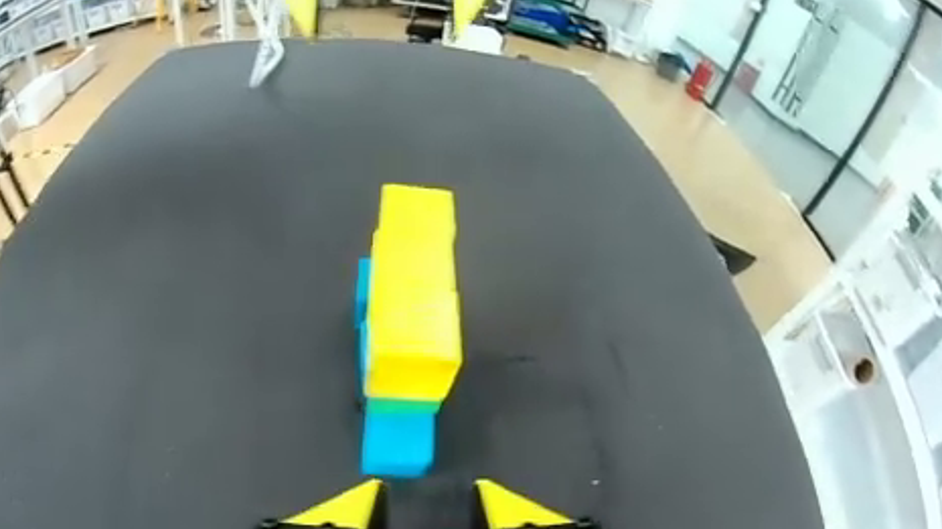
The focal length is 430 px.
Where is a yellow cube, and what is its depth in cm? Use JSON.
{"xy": [416, 339], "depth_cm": 14.0}
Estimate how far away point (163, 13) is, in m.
2.488
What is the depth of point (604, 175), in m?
0.399
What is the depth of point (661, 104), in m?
2.948
